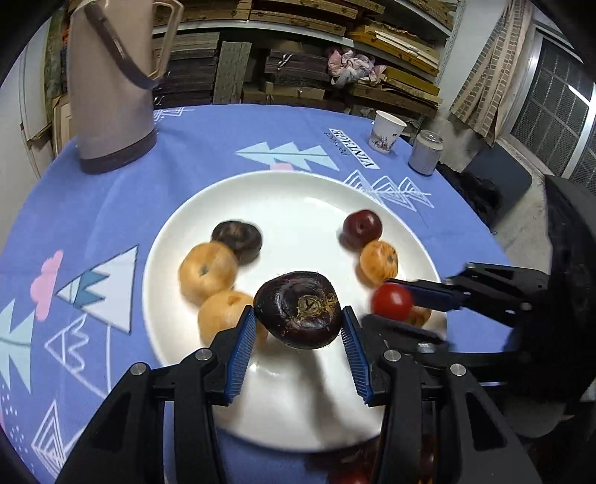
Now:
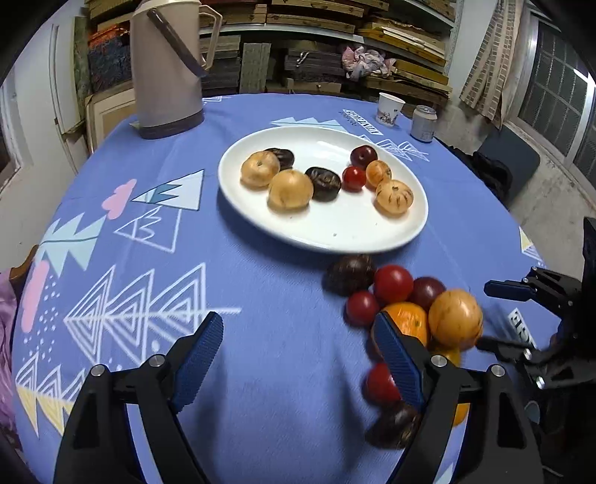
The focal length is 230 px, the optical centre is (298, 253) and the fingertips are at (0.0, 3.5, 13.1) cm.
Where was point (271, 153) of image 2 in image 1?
[224, 243]
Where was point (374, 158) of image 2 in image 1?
[376, 234]
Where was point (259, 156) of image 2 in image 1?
[203, 254]
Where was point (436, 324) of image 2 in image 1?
out of view
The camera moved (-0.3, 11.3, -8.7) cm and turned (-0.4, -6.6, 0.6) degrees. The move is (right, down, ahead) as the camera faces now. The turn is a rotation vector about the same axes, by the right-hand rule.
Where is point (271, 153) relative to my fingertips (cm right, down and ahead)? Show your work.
Same point in image 1: (224, 243)
Lens distortion: too large to triangulate
Depth by eye ≈ 24.9 cm
Right of the camera ≈ -3.2 cm
Down from the camera ≈ -11.7 cm
From the fingertips = (right, down, depth) - fingertips = (-3.2, -11.7, 24.9) - (0.0, 3.5, 13.1) = (-3.2, -15.2, 11.8) cm
Between the fingers? no
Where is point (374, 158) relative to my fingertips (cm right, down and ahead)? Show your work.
Same point in image 1: (376, 234)
Lens distortion: too large to triangulate
Depth by eye ≈ 28.9 cm
Right of the camera ≈ 10.6 cm
Down from the camera ≈ -13.2 cm
From the fingertips = (right, down, depth) - fingertips = (10.6, -13.2, 28.9) - (0.0, 3.5, 13.1) = (10.6, -16.7, 15.8) cm
Between the fingers? no
